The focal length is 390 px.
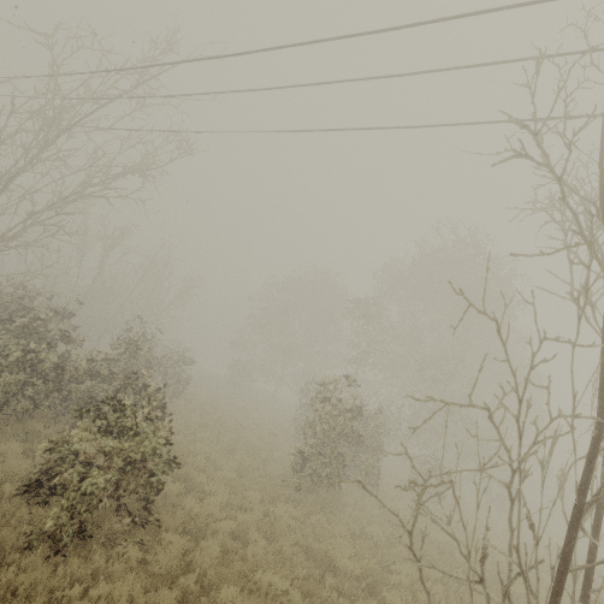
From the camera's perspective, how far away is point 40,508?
265 inches

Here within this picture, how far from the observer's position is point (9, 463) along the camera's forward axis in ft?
26.5

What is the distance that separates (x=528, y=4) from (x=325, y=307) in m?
34.6

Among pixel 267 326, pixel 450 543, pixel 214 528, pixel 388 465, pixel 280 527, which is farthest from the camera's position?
pixel 267 326

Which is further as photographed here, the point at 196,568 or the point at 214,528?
the point at 214,528

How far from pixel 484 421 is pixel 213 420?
1673 cm

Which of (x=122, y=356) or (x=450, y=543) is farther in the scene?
(x=122, y=356)

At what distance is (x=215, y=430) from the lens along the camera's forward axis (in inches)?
712

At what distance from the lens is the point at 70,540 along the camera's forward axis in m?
6.08

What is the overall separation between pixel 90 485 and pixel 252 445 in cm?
1164

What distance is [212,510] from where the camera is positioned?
905 cm

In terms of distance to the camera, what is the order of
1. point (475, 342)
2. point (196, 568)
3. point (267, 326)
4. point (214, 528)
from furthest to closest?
point (267, 326) > point (475, 342) > point (214, 528) > point (196, 568)

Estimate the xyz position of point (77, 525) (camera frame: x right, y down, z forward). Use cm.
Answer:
(-343, 345, 632)

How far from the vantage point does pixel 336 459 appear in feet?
42.2

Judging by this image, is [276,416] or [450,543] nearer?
[450,543]

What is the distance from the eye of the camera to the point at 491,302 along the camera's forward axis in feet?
79.7

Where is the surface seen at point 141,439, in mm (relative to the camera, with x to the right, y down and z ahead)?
(-2888, 2520, 7336)

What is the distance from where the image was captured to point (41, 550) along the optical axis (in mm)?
6225

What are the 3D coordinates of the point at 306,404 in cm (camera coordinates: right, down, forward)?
(35, 597, 2242)

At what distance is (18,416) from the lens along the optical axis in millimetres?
10365

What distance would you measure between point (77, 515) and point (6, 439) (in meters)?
4.70

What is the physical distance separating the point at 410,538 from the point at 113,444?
509 centimetres

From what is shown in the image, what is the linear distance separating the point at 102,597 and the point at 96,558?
3.24 ft
